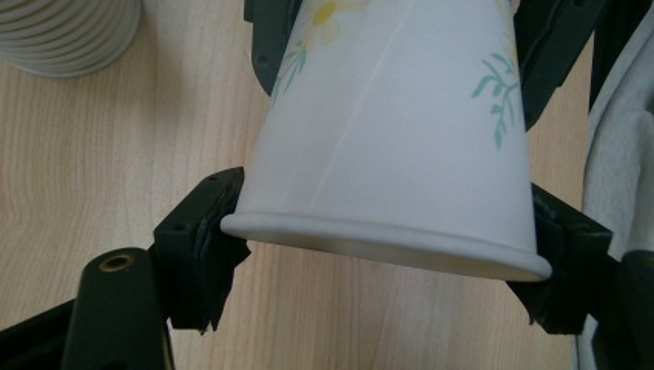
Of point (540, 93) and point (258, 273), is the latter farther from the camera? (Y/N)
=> Y
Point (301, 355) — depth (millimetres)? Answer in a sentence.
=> The depth is 170 mm.
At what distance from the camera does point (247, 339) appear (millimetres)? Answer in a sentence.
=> The camera is 166 mm from point (247, 339).
